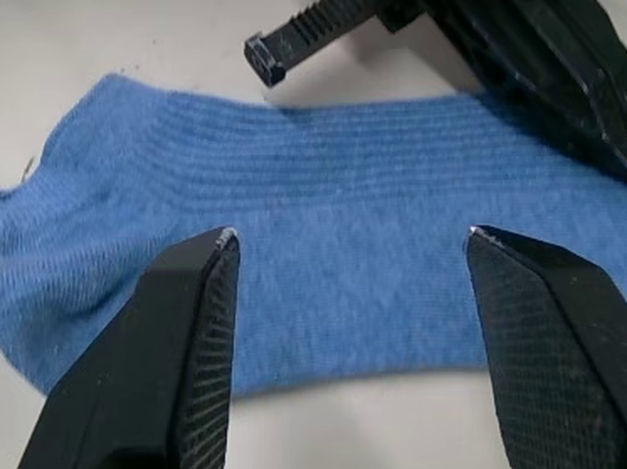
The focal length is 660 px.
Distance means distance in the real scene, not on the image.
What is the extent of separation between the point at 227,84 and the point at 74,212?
0.06 meters

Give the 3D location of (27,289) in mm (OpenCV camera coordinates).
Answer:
(-68, 13, 156)

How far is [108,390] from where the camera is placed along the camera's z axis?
0.212 ft

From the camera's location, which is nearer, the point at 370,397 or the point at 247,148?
the point at 370,397

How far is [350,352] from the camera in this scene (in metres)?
0.14

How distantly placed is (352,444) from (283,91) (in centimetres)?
9.7

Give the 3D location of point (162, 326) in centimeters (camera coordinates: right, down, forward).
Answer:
(-1.6, 1.0, 7.1)

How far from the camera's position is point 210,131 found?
0.18m

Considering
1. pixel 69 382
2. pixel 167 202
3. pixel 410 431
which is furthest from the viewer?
pixel 167 202

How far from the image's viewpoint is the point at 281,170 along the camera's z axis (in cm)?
16.9

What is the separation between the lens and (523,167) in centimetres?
16.6

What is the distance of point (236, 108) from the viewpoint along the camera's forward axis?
18.0cm

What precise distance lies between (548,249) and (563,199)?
8.1cm

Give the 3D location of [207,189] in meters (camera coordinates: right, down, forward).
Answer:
(-0.027, -0.012, 0.167)

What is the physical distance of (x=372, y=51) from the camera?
0.19 m

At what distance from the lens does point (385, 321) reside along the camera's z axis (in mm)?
147

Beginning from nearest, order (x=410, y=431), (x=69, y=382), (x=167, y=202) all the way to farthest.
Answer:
(x=69, y=382) < (x=410, y=431) < (x=167, y=202)

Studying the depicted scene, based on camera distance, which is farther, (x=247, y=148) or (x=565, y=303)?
(x=247, y=148)

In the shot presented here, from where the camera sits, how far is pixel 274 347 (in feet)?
0.47

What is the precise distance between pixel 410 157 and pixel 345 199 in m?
0.02

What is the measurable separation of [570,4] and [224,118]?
9.3 centimetres

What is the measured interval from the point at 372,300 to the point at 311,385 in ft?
0.08
